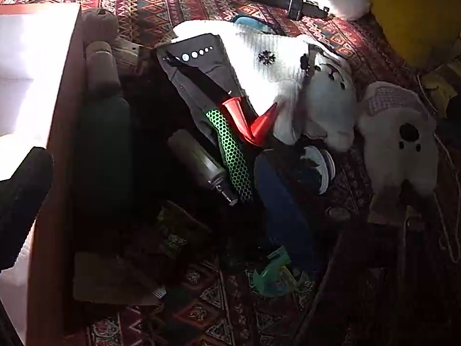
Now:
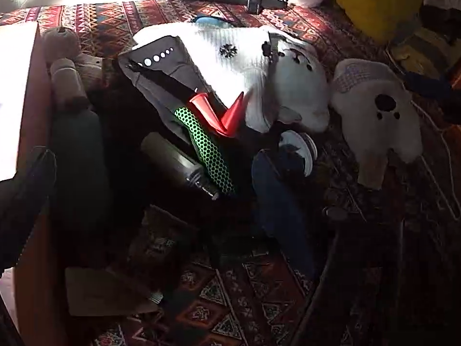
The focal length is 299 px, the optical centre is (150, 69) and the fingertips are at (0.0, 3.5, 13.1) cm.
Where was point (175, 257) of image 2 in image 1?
[184, 256]
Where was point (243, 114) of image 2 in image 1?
[273, 124]
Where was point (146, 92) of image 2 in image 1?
[181, 89]
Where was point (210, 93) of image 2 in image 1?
[243, 98]
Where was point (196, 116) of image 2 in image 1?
[227, 120]
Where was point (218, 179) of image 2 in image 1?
[239, 186]
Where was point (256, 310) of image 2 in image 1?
[250, 318]
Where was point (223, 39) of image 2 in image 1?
[263, 45]
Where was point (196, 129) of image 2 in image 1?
[225, 133]
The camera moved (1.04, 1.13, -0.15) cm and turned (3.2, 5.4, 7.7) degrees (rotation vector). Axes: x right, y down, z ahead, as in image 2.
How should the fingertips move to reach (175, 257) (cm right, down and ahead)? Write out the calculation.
Same point in image 1: (184, 256)
Lens distortion: large, but it mostly cancels out here
Without the rotation = (184, 256) rotated by (-3.2, -5.4, -7.7) degrees = (183, 273)
Disparity in y = 273 − 257 = 16 px
Pixels from centre = 273 − 69 = 204 px
Depth = (focal length × move down − pixels from centre × move ahead) / disparity = (299 × 1.13 − 204 × (-0.15)) / 16 = (337.87 − (-30.6)) / 16 = 368.47 / 16 = 23.0 cm
Right of the camera ≈ 2.3 cm
Down from the camera ≈ 16.9 cm
From the fingertips = (right, down, depth) − fingertips = (2.3, 16.9, 23.0) − (0.0, 3.5, 13.1) = (2.3, 13.4, 9.9) cm
Is that point where the fingertips would close? no
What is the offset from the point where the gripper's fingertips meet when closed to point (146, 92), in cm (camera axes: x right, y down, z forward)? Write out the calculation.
Same point in image 1: (181, 89)
Lens distortion: small
Without the rotation = (181, 89) rotated by (-3.2, -5.4, -7.7) degrees = (156, 103)
Disparity in y = 103 − 92 = 11 px
Pixels from centre = 103 − 69 = 34 px
Depth = (focal length × move down − pixels from centre × move ahead) / disparity = (299 × 1.13 − 34 × (-0.15)) / 11 = (337.87 − (-5.1)) / 11 = 342.97 / 11 = 31.2 cm
Right of the camera = (x − centre x) × depth / focal length = (146 − 150) × 31.2 / 299 = -0.4 cm
Down from the camera = (y − centre y) × depth / focal length = (92 − 69) × 31.2 / 299 = 2.4 cm
From the fingertips = (right, down, depth) − fingertips = (-0.4, 2.4, 31.2) − (0.0, 3.5, 13.1) = (-0.4, -1.1, 18.1) cm
Is that point where the fingertips would close? no
